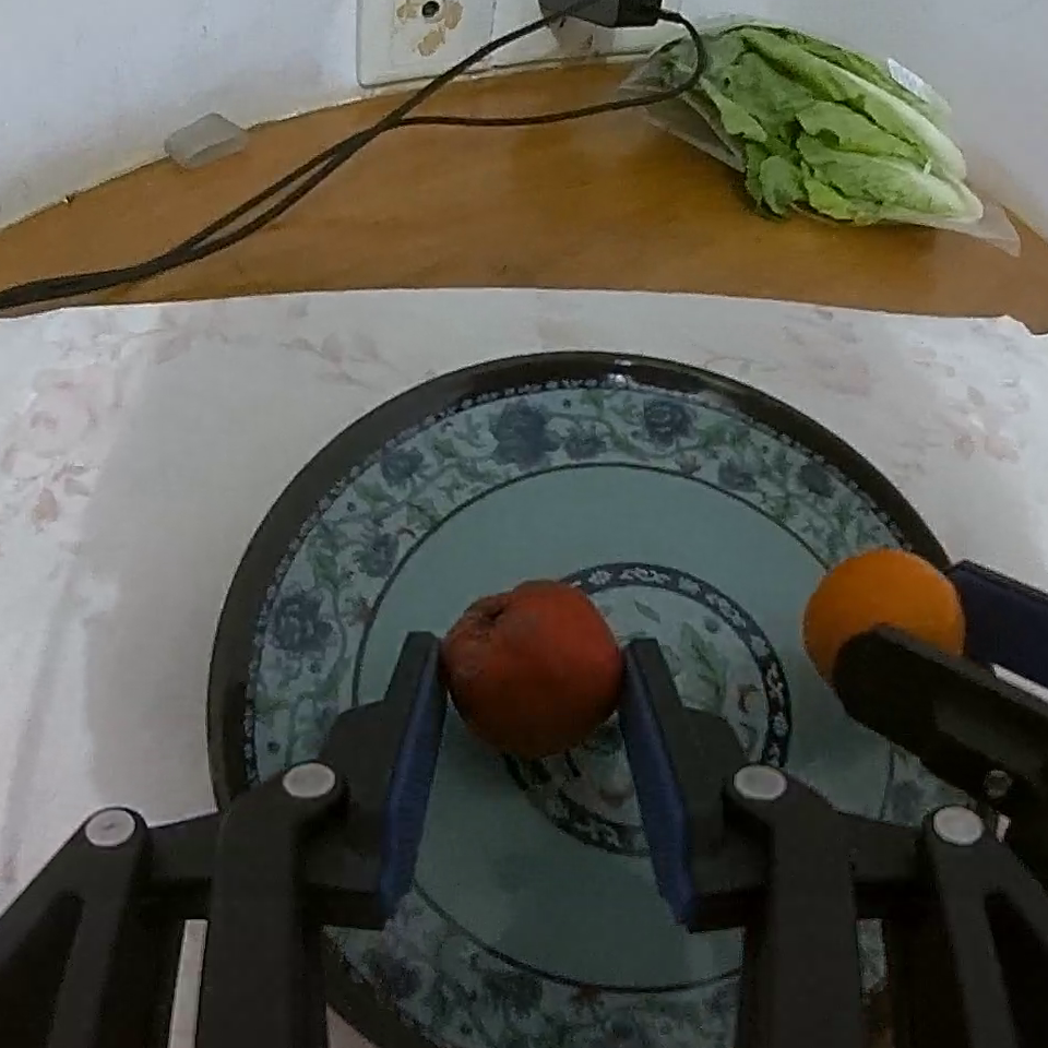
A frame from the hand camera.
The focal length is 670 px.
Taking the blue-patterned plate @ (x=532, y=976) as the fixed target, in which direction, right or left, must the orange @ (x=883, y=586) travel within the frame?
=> left
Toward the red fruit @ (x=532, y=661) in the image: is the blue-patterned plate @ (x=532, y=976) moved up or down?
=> up
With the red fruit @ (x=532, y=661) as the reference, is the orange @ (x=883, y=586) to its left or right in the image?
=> right
